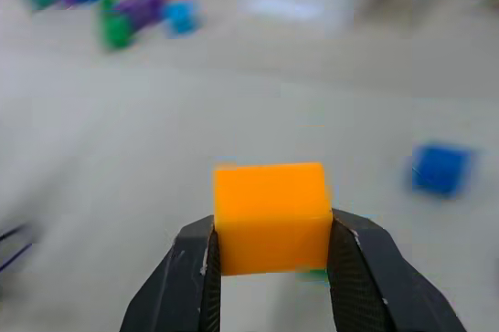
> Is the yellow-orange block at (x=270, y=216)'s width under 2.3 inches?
Yes
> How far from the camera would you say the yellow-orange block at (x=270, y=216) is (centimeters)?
The camera is 8.7 centimeters from the yellow-orange block at (x=270, y=216).
